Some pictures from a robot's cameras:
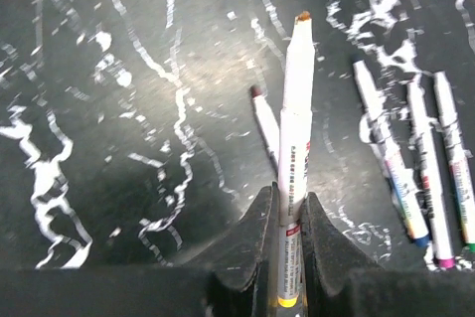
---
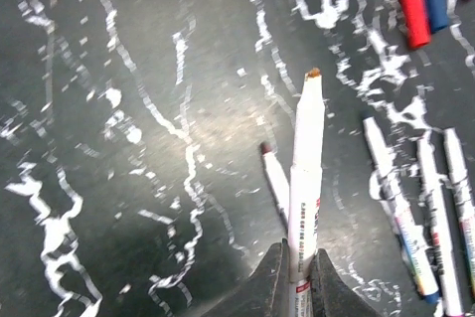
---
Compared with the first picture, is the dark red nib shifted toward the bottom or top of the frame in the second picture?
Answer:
bottom
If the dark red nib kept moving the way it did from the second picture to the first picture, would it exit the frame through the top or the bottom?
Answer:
the top
